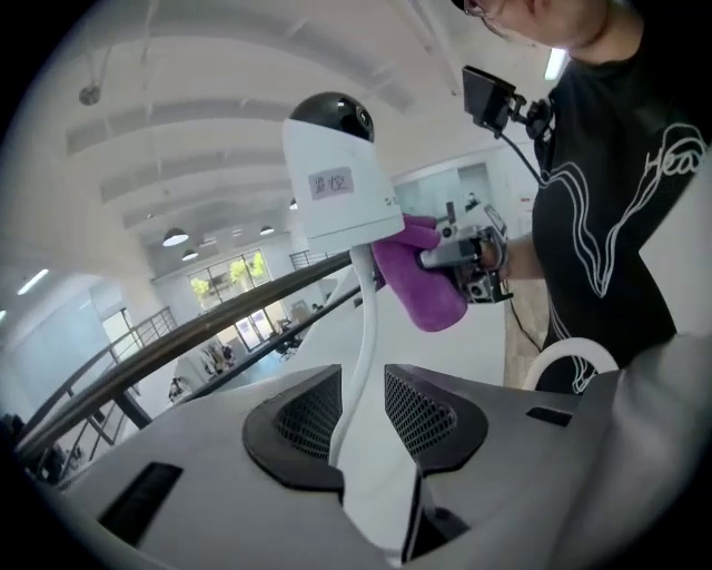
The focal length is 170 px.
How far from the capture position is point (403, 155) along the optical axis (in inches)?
139.75

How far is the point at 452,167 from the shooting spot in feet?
13.59

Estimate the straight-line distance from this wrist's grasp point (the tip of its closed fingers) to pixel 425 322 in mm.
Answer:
101

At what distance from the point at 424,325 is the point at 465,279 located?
117 millimetres

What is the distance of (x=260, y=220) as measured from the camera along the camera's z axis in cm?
624.1

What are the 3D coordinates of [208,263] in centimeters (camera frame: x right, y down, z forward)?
(-602.0, -82.2, 526.0)

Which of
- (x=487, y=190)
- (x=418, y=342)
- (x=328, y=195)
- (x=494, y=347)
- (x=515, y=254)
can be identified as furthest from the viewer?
(x=487, y=190)

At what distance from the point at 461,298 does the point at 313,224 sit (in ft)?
0.60

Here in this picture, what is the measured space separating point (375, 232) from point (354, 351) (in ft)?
1.85

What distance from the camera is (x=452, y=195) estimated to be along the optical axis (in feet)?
15.02

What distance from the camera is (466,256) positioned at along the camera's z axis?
18.8 cm

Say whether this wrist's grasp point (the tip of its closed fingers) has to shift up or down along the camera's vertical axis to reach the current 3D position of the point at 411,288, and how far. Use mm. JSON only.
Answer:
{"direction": "up", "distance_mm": 48}

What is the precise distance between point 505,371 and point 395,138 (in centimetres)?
497.8

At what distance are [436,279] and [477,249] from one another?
103mm

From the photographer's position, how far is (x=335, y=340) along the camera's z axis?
0.69 m

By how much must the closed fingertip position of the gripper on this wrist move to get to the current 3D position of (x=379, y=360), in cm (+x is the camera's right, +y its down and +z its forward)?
(5.0, 18.9, 39.8)

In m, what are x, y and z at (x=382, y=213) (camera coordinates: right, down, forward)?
(0.014, -0.047, 0.106)

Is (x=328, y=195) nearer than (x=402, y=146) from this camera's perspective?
Yes

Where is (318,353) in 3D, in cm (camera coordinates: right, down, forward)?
(-17.2, 27.9, 63.6)

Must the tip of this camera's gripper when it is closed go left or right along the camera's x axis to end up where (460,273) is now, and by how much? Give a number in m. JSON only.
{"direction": "right", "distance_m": 0.143}

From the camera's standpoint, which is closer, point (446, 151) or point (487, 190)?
point (446, 151)

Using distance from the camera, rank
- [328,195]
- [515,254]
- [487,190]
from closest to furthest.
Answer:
[328,195] → [515,254] → [487,190]

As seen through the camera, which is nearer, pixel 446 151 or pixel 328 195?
pixel 328 195

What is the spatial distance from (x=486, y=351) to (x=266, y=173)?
19.040 ft

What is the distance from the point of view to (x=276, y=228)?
23.243 ft

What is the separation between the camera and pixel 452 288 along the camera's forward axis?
0.611 feet

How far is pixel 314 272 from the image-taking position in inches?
29.69
